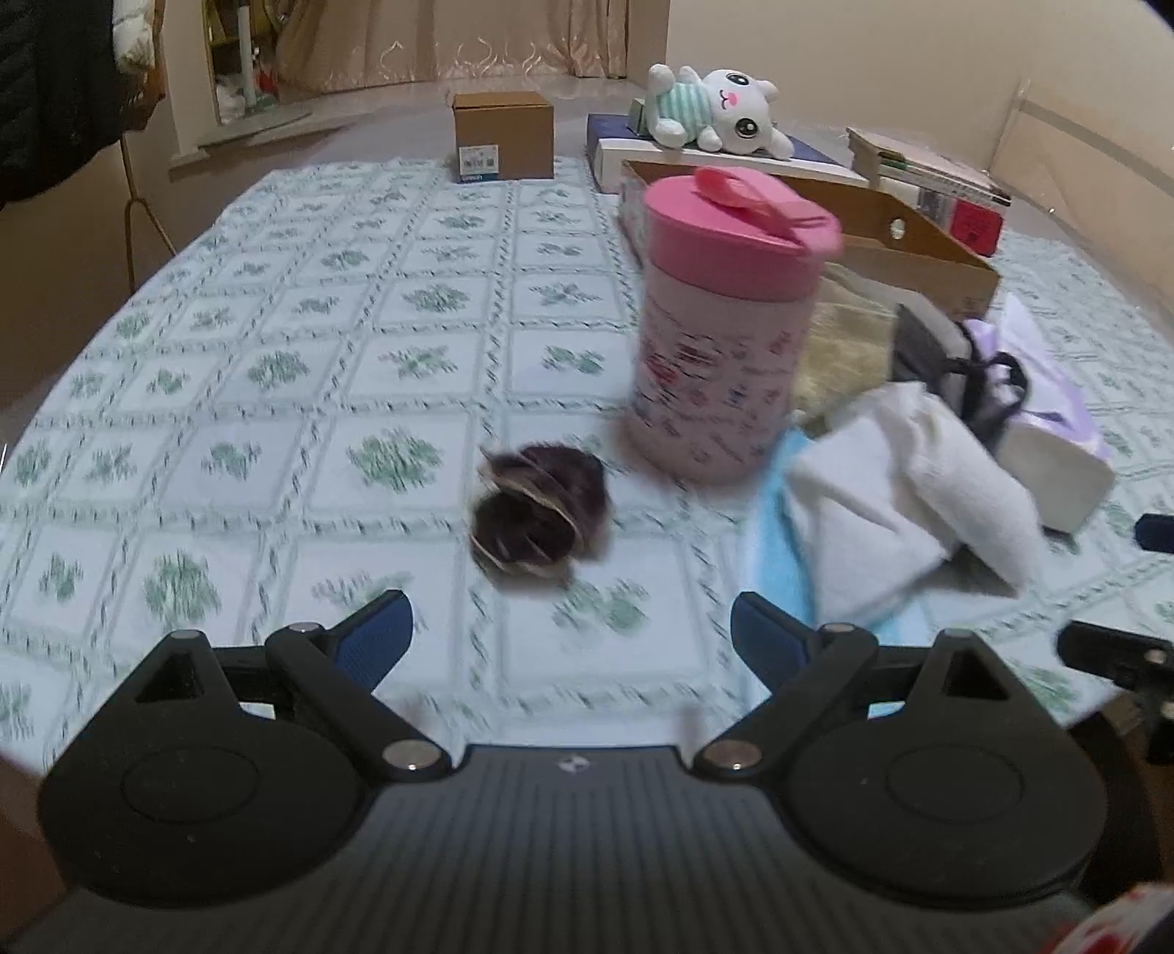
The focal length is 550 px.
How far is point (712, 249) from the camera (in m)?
0.201
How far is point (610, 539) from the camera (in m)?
0.250
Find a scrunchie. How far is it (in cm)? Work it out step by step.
Position in the image: (538, 520)
Edges: (472, 506), (608, 514)
Span in pixels = √((608 - 472)² + (514 - 506)²) = 136 px
True span ≈ 6.0 cm
Distance from the camera = focal length × true span / span in pixels = 550 × 6.0 / 136 = 24.3 cm
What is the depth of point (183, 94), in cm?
106.6
